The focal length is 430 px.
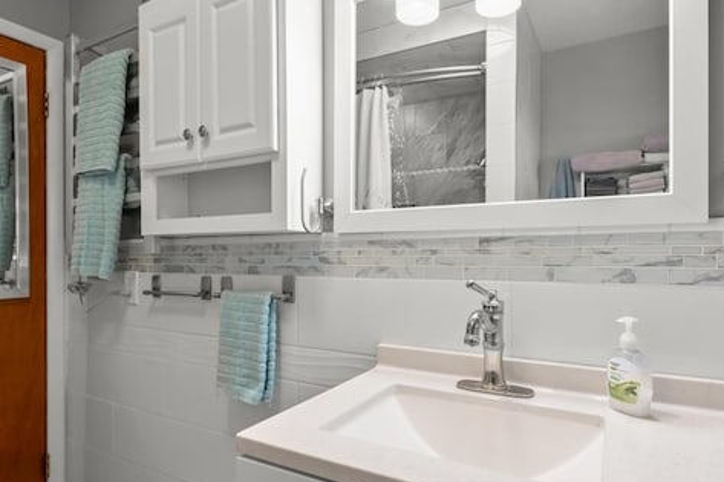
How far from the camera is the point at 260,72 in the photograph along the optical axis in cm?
117

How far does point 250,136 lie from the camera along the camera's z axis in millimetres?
1193

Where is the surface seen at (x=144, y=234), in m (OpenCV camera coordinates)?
(-0.71, -0.02, 1.51)

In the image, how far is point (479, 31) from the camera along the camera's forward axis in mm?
996

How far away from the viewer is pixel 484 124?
98 centimetres

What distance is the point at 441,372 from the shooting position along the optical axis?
101 cm

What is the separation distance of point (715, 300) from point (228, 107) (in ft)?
4.07

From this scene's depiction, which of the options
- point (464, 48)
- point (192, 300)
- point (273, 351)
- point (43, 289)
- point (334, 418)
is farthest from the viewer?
point (43, 289)

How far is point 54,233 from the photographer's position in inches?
76.9

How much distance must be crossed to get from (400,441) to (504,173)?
0.61 meters

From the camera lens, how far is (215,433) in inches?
57.4

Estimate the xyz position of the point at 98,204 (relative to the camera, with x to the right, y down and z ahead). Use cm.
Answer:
(-94, -13, 166)

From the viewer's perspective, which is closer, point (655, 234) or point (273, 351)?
point (655, 234)

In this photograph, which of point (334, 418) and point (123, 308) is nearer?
point (334, 418)

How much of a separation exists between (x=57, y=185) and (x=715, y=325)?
91.2 inches

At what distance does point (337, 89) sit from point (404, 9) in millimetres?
267

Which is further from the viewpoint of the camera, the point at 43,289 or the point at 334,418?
the point at 43,289

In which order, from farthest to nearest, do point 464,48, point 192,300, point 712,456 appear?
point 192,300 > point 464,48 > point 712,456

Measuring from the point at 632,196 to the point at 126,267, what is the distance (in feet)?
5.71

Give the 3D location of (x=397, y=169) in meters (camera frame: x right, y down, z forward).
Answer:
(0.10, -0.19, 1.11)

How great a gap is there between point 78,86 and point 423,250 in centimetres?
157

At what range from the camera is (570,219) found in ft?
2.81

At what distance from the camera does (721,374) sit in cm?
73
